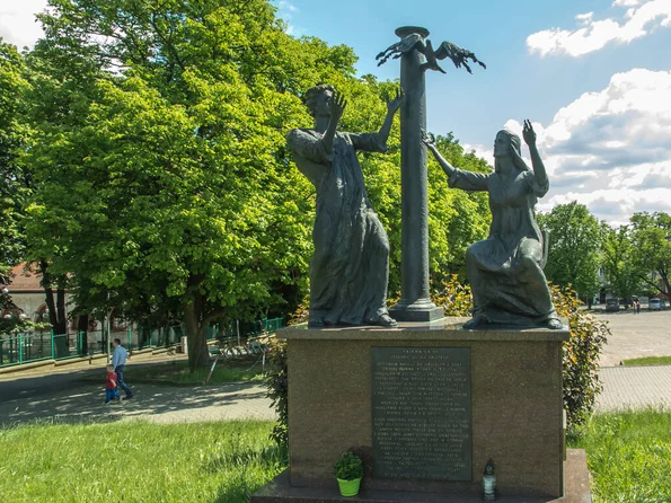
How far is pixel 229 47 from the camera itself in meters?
18.9

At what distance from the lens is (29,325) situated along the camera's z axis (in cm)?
2549

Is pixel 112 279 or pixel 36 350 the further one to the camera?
pixel 36 350

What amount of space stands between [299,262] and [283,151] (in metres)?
4.37

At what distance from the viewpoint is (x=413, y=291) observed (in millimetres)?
6562

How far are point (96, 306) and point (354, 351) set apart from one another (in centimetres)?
1611

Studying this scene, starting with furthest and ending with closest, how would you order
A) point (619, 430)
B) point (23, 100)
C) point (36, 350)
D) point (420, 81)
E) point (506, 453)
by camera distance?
point (36, 350) → point (23, 100) → point (619, 430) → point (420, 81) → point (506, 453)

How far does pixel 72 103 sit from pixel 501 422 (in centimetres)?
1609

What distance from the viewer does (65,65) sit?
63.9 ft

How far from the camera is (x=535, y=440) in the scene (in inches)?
208

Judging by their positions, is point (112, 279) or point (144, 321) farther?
point (144, 321)

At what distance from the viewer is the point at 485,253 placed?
5.83 metres

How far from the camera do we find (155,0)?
62.2 ft

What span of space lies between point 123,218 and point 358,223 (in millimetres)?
11848

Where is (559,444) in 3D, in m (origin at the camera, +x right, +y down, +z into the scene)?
(1.81, 1.56, 5.24)

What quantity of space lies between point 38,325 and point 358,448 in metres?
23.0

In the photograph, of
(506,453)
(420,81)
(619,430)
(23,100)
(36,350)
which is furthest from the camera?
(36,350)

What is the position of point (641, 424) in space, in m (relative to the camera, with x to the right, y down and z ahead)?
(4.30, 2.44, 9.14)

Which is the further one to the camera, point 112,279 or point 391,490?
point 112,279

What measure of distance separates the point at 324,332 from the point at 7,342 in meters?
22.2

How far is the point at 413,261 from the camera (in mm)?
6570

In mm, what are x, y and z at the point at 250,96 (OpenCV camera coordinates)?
(-2400, -4400, 18455)

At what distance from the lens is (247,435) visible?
9509mm
